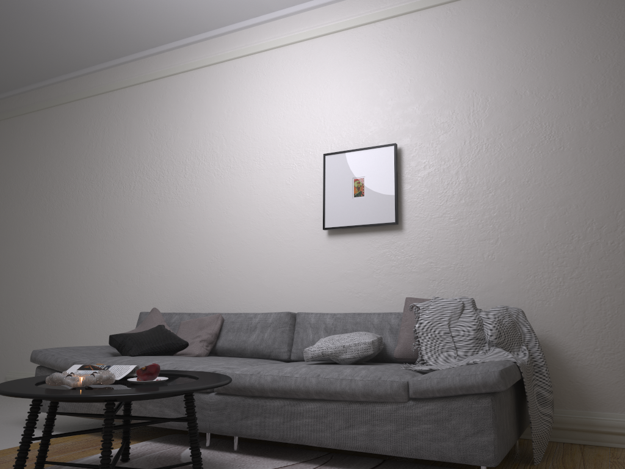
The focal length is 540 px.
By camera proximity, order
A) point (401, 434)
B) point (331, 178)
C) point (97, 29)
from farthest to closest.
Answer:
1. point (97, 29)
2. point (331, 178)
3. point (401, 434)

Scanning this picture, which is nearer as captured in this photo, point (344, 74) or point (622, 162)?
point (622, 162)

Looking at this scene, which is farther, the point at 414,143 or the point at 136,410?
the point at 414,143

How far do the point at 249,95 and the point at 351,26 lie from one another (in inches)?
40.0

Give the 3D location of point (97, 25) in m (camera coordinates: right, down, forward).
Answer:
(-2.05, -1.81, 4.68)

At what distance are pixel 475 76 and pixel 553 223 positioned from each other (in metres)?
1.13

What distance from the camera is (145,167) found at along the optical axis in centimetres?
497

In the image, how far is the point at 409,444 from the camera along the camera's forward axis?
2364mm

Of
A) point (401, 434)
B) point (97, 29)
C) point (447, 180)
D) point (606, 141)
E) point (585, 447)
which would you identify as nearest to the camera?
point (401, 434)

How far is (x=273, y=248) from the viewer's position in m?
4.21

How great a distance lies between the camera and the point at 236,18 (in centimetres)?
456

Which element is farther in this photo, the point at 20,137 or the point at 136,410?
the point at 20,137

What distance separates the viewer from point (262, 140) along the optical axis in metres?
4.40

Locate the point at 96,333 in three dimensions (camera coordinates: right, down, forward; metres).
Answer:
(-2.18, 0.90, 4.96)

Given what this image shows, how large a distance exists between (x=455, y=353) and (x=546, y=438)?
601mm

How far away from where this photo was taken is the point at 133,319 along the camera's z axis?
188 inches

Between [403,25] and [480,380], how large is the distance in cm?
274

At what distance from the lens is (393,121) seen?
3.89 metres

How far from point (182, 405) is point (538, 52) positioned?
305cm

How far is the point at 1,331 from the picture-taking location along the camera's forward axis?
5.60m

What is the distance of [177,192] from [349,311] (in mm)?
1958

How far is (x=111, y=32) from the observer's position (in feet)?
15.7

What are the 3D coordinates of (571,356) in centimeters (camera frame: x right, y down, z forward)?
(139, 71, 316)
